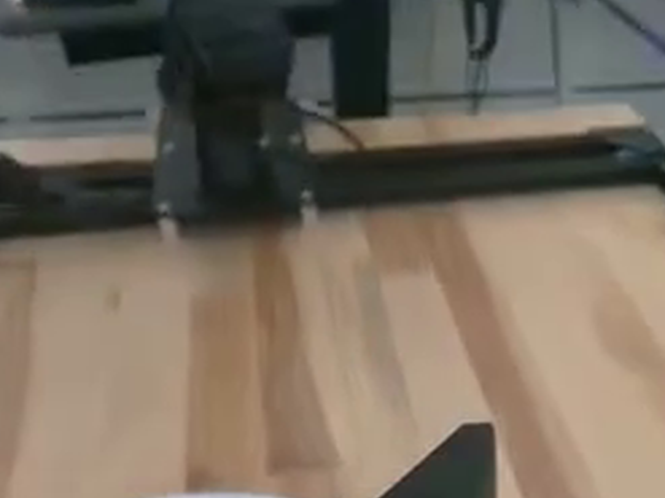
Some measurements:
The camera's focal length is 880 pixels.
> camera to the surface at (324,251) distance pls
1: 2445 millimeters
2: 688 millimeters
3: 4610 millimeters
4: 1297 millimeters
2: 688 millimeters
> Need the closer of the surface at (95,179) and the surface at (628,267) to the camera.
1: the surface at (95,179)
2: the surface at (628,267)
2: the surface at (628,267)
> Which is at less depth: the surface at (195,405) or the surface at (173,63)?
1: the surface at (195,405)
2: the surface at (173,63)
1: the surface at (195,405)
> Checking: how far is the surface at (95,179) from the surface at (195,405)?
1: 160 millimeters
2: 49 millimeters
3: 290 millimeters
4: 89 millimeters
3: 290 millimeters
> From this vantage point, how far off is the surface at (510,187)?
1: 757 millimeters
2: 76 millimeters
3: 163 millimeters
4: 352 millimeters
1: 757 millimeters
